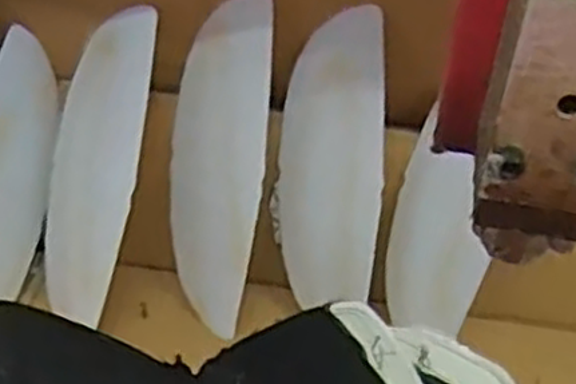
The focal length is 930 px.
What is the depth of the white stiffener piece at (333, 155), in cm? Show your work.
Edges: (341, 11), (316, 306)
Actual span ≈ 19.0 cm
Span in pixels = √((341 - 316)² + (306 - 11)²) = 296 px
Distance from the camera = focal length × actual span / span in pixels = 930 × 19.0 / 296 = 59.7 cm
